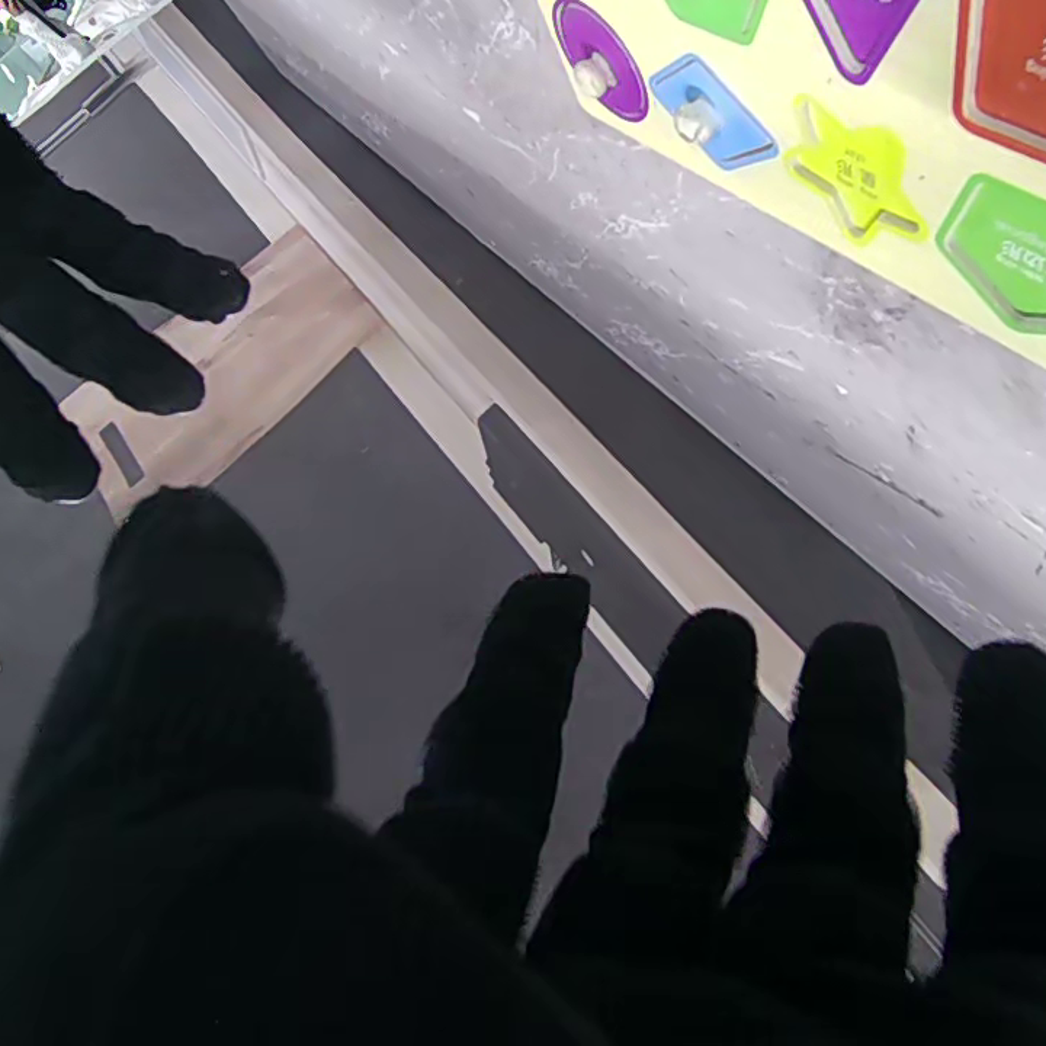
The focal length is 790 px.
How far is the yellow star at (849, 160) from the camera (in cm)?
21.5
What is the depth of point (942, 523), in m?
0.373
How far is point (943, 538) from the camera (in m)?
0.383
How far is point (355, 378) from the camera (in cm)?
72.4
